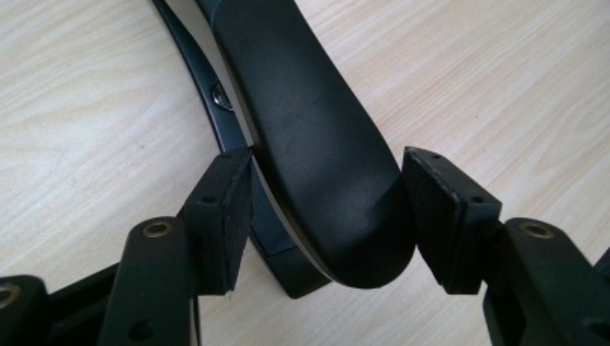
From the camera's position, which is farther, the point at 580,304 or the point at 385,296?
the point at 385,296

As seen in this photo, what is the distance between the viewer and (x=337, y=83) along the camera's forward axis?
4.19 inches

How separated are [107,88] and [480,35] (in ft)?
0.784

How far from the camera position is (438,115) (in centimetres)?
20.6

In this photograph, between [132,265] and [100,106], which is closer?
[132,265]

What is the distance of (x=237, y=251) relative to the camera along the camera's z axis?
89 mm

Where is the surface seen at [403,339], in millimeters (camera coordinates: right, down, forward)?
(52, 88, 172)

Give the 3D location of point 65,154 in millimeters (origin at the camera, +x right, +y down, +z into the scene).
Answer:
(-120, -9, 164)

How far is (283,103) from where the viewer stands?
0.102 meters

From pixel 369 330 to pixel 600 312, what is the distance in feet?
0.436

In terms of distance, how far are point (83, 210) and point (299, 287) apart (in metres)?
0.112

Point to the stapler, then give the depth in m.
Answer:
[317, 160], 0.096 m

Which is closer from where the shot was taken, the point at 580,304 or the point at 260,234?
the point at 580,304

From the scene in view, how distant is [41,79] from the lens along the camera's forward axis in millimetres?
170

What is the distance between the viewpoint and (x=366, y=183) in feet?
0.313

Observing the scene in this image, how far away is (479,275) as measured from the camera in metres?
0.081

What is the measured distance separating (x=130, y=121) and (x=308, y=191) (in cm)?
12.6

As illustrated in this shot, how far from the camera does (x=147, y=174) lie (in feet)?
0.552
